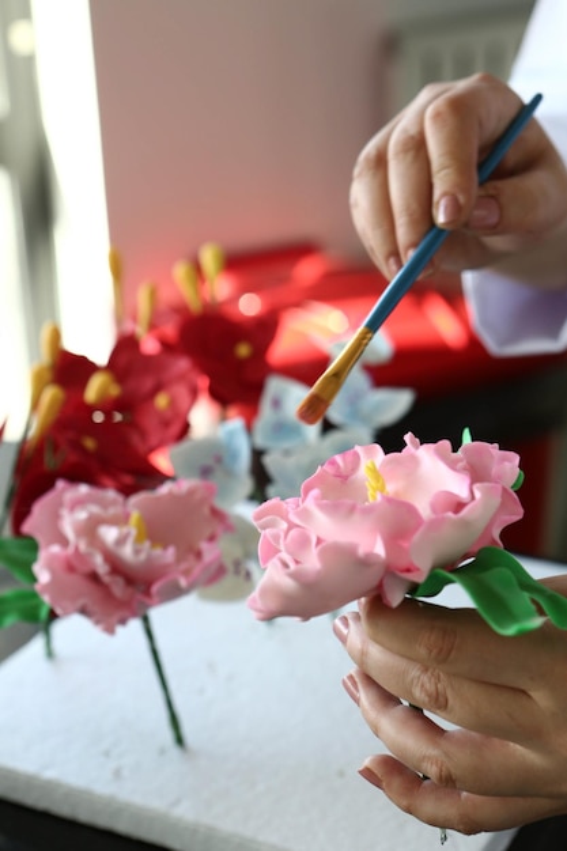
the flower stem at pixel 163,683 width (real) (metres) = 0.003
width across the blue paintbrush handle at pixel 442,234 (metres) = 0.006
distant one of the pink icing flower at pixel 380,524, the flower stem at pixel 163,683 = flower stem
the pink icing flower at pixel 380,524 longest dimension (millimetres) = 85
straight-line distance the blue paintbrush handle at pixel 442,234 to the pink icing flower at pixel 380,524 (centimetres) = 23.9
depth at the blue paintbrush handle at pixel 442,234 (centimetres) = 65.2
